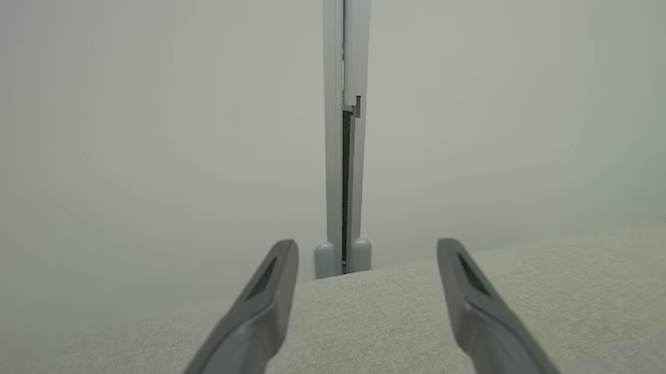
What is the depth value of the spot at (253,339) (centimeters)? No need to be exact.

7 cm

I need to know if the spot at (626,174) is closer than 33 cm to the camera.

no

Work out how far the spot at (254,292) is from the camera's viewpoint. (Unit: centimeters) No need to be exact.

8 cm

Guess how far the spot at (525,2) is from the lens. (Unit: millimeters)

601 mm

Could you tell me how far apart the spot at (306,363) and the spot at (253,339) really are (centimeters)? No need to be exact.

18 cm

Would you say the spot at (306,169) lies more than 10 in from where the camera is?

yes

